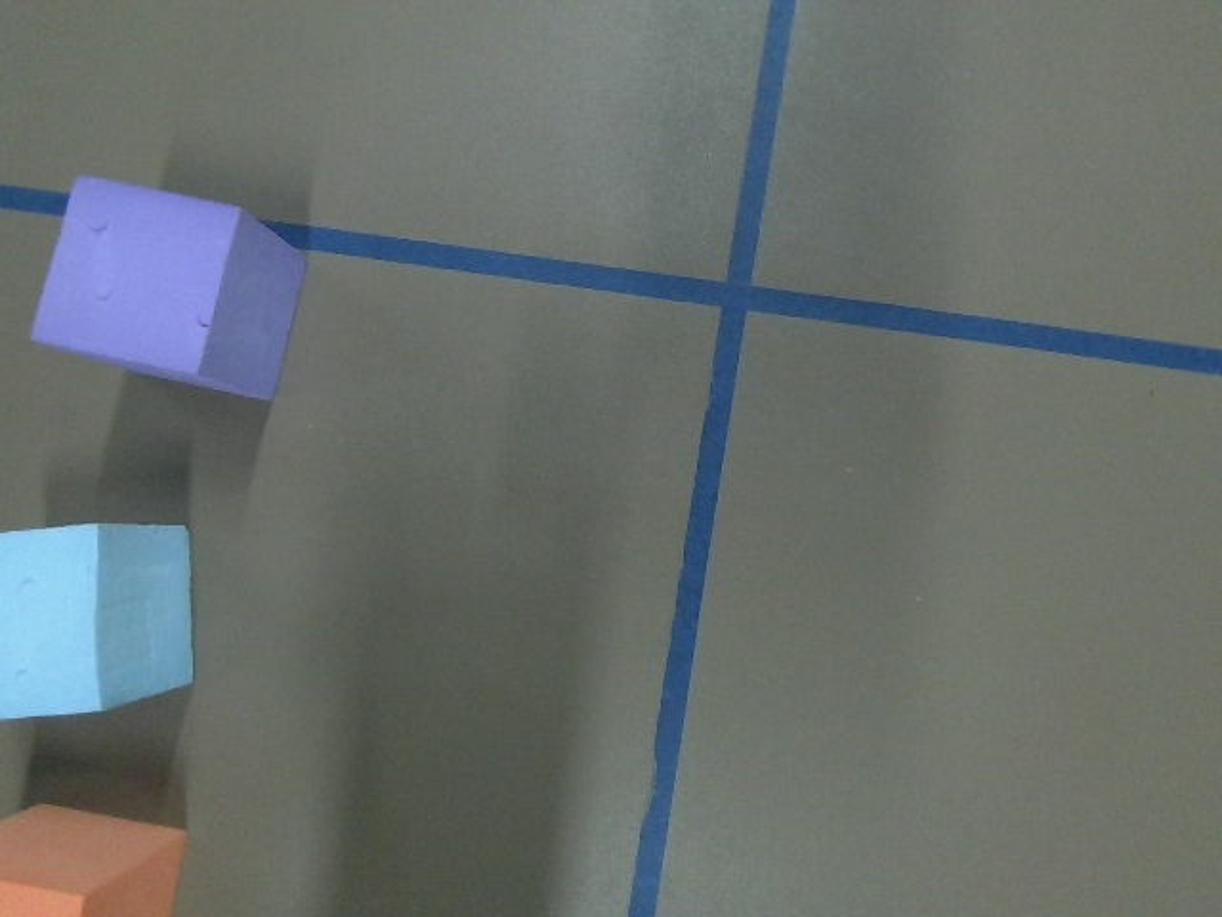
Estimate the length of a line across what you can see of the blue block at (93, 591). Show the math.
Actual size ≈ 6.1 cm
Opposite edges: (92, 524), (96, 709)
Apparent size = sqrt((96 - 92)^2 + (709 - 524)^2) = 185 px
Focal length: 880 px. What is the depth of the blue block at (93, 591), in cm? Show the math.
Distance = focal length * actual size / apparent size = 880 * 6.1 / 185 = 29.0 cm
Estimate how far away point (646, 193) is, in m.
0.357
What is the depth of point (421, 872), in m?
0.336
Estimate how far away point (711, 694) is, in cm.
33.8
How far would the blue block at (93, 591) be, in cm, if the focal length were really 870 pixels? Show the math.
Distance = focal length * actual size / apparent size = 870 * 6.1 / 185 = 28.7 cm
